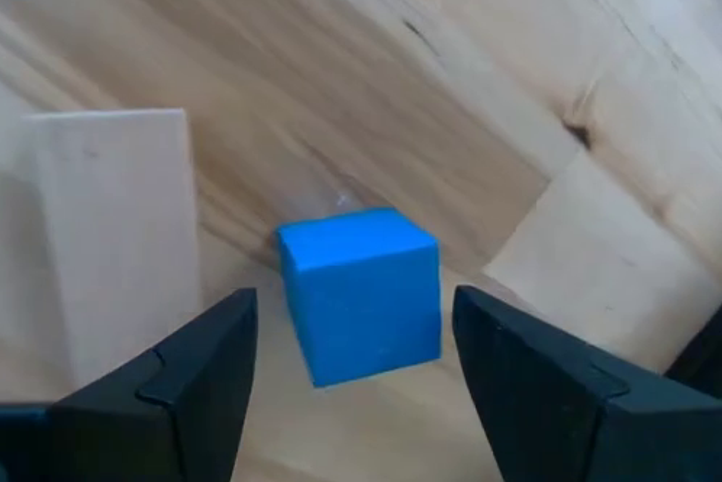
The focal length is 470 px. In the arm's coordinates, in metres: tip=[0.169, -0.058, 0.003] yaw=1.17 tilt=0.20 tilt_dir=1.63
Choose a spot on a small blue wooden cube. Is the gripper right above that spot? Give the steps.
Small blue wooden cube: pixel (361, 293)
Going straight down, the gripper lands at: (358, 306)
Gap right in the picture ≈ -0.001 m
Gap up in the picture ≈ 0.006 m
Picture right, in the arm's axes = (cos(yaw), sin(yaw)) = (cos(1.17), sin(1.17)) = (0.390, 0.921)
Picture up, in the arm's axes = (-sin(yaw), cos(yaw)) = (-0.921, 0.390)
Move = gap right * picture right + gap up * picture up = -0.001 * (0.390, 0.921) + 0.006 * (-0.921, 0.390) = (-0.006, 0.001) m
Goal = tip + move = (0.169, -0.058) + (-0.006, 0.001) = (0.163, -0.057) m
Distance to move = sqrt((-0.006)^2 + 0.001^2) = 0.006 m
Lined up (within 0.02 m)? 0.006 < 0.02, so yes
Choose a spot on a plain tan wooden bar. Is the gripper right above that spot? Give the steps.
Plain tan wooden bar: pixel (112, 225)
Going straight down, the gripper lands at: (358, 306)
Gap right in the picture ≈ -0.053 m
Gap up in the picture ≈ 0.020 m
Picture right, in the arm's axes = (cos(yaw), sin(yaw)) = (cos(1.17), sin(1.17)) = (0.390, 0.921)
Picture up, in the arm's axes = (-sin(yaw), cos(yaw)) = (-0.921, 0.390)
Move = gap right * picture right + gap up * picture up = -0.053 * (0.390, 0.921) + 0.020 * (-0.921, 0.390) = (-0.039, -0.041) m
Goal = tip + move = (0.169, -0.058) + (-0.039, -0.041) = (0.130, -0.099) m
Distance to move = sqrt((-0.039)^2 + (-0.041)^2) = 0.057 m
Lined up (within 0.02 m)? 0.057 >= 0.02, so no
